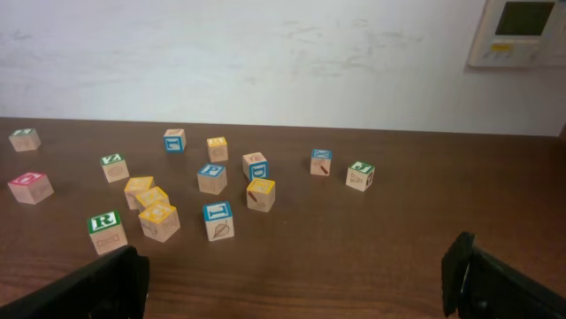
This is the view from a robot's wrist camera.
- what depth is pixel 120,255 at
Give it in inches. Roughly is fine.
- 3in
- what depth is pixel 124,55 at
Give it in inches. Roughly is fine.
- 22in
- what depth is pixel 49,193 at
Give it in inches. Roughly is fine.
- 16in
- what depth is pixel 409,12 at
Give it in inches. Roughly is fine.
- 20in
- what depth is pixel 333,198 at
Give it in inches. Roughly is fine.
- 16in
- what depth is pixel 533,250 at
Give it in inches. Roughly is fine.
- 13in
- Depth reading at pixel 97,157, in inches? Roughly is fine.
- 20in
